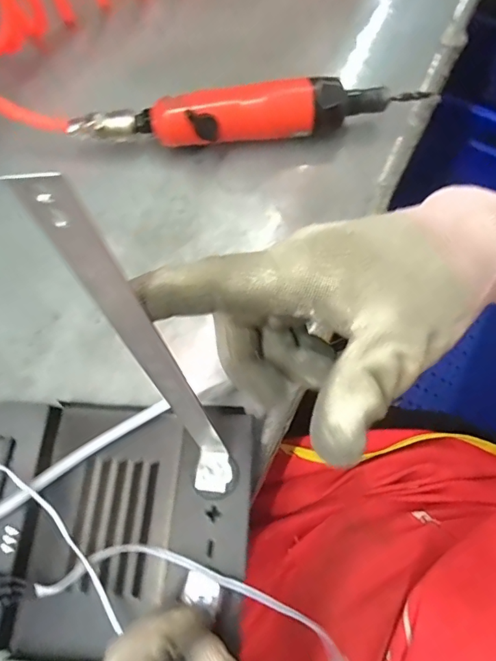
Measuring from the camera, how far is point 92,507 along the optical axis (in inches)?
12.05

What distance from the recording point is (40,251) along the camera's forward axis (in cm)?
36.4

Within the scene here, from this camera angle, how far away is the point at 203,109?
341 mm

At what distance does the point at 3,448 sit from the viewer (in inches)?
12.22

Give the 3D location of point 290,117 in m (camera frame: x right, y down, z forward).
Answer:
(0.033, -0.163, 0.354)

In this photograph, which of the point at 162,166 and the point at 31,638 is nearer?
the point at 31,638

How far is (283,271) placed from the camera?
0.552ft

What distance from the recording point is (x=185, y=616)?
220 millimetres

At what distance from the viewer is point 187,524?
297 mm

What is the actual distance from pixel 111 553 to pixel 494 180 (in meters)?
1.048

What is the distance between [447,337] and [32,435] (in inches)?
11.00

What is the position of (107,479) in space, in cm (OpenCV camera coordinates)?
(-9.5, 10.1, 31.3)

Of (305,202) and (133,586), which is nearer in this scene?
(133,586)

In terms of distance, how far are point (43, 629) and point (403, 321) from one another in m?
0.285

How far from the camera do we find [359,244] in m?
0.170

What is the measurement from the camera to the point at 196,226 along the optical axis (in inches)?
14.57

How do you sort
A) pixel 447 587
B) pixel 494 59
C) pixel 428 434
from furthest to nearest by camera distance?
1. pixel 494 59
2. pixel 428 434
3. pixel 447 587

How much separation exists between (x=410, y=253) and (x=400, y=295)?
0.057 ft

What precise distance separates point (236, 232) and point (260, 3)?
0.227 metres

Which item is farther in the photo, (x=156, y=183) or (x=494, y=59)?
(x=494, y=59)

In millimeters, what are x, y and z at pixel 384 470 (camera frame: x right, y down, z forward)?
(121, 124, 410)

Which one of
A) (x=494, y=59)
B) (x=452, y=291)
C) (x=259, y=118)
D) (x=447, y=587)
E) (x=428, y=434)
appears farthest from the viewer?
(x=494, y=59)

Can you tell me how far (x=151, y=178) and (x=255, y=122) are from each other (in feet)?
0.309
